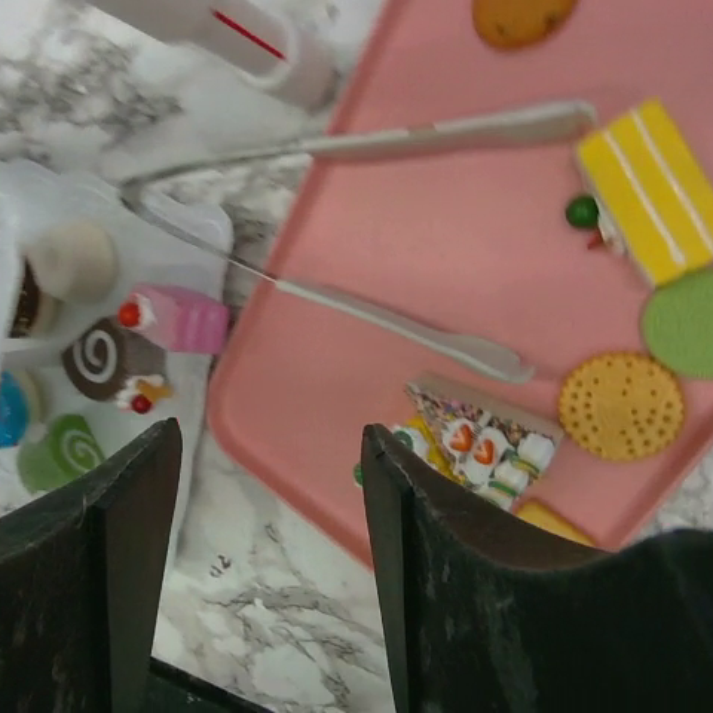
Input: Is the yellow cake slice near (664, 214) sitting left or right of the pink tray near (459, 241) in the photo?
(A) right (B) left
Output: (A) right
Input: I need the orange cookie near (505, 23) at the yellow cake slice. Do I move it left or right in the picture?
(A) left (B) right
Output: (B) right
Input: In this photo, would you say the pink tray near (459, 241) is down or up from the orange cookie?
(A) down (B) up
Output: (A) down
